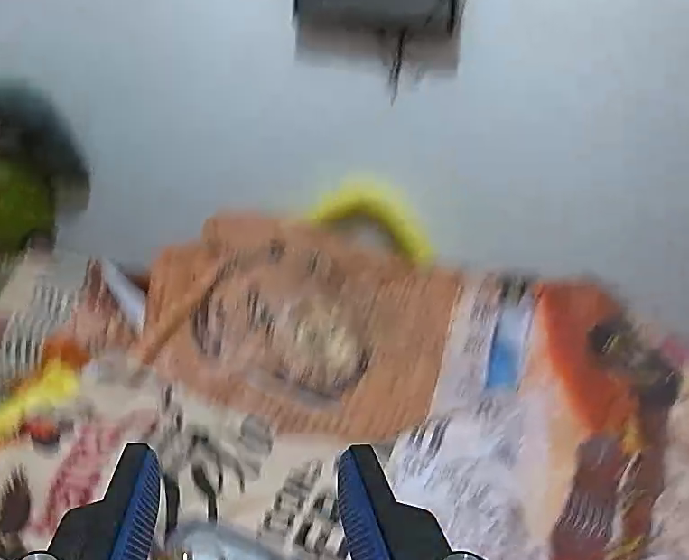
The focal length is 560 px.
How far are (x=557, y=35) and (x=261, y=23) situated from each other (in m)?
0.77

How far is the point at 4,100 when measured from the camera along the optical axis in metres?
1.33

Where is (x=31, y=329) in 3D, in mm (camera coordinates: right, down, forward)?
(-589, 88, 934)

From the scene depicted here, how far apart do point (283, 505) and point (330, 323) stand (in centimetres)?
32.6

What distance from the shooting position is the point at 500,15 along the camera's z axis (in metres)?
1.24

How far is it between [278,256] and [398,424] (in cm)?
27.5

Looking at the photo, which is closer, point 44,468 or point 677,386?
point 44,468

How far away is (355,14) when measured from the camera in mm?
1256

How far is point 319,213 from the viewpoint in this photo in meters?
1.54

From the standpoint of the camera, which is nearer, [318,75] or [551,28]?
[551,28]

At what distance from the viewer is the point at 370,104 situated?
1.41 meters

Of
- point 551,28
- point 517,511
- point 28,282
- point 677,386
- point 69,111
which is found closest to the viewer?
point 517,511

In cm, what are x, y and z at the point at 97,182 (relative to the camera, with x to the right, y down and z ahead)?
(-78.9, -32.9, 167.3)

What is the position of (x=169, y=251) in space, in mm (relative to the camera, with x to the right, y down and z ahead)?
(-233, -40, 721)

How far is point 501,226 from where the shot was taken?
145.8cm

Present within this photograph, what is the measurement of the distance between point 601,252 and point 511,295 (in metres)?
0.73

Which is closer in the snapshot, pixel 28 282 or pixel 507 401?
pixel 507 401

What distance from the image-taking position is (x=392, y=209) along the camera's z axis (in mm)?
1495

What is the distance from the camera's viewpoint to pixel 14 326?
937 mm

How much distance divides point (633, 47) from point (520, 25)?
300 millimetres

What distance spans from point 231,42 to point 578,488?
137.0cm

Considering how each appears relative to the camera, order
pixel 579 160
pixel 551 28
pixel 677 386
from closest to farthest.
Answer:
pixel 677 386, pixel 551 28, pixel 579 160

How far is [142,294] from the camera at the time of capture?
1.02 metres
